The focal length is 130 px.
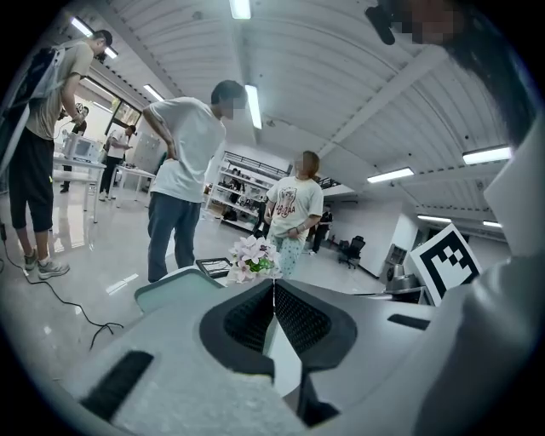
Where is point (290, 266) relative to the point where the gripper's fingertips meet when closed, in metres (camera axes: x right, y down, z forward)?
(0.155, 0.398, 1.021)

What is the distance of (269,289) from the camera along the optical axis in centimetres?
9.5

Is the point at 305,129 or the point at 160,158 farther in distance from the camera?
the point at 160,158

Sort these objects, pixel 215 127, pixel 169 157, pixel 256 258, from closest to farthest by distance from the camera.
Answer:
pixel 256 258, pixel 169 157, pixel 215 127

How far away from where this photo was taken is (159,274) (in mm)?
697

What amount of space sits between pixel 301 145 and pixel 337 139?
115.9cm

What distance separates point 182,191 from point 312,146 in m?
3.340

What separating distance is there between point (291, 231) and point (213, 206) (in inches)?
121.51

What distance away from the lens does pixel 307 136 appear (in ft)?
8.921

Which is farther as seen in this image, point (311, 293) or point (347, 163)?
point (347, 163)

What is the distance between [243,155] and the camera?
4.258 meters

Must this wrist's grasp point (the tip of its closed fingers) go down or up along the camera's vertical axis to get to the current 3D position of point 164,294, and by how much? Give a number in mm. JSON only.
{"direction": "down", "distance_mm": 154}

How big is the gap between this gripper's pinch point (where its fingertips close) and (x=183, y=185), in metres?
0.743

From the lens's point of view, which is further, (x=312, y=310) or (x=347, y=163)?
(x=347, y=163)

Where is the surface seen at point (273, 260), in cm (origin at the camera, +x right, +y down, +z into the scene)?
(0.2, 14.2, 41.0)

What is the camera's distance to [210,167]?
14.409ft

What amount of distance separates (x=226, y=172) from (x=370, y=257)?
5586mm

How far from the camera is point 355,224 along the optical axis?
16.076 ft

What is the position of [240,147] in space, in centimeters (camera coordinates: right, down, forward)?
(-116.6, -249.2, 423.0)

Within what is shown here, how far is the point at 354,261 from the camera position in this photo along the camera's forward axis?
4136 millimetres

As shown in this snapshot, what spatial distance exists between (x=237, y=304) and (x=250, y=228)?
3461mm

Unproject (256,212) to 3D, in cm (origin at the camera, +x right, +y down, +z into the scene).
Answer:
(-45.8, -12.6, 358.7)

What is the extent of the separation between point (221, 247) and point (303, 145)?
10.402 feet

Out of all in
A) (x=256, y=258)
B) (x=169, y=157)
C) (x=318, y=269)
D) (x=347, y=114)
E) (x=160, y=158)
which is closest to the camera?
(x=256, y=258)

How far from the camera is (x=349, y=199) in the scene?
17.543ft

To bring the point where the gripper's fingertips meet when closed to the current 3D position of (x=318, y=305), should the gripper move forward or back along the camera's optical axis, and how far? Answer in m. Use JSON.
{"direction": "back", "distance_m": 0.049}

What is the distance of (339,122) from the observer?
189.8 centimetres
